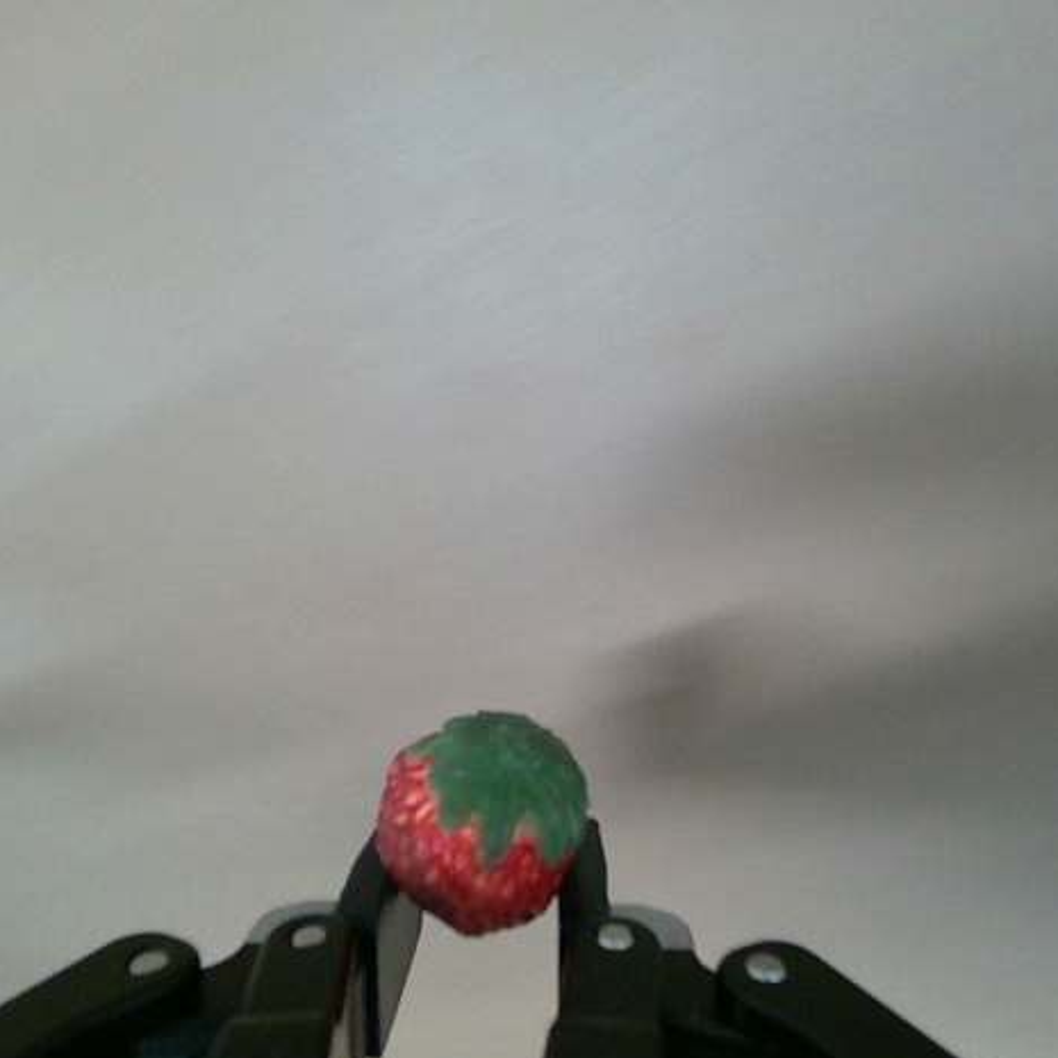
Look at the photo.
Operator: Would the strawberry go between two walls 0.5 inches apart?
Robot: no
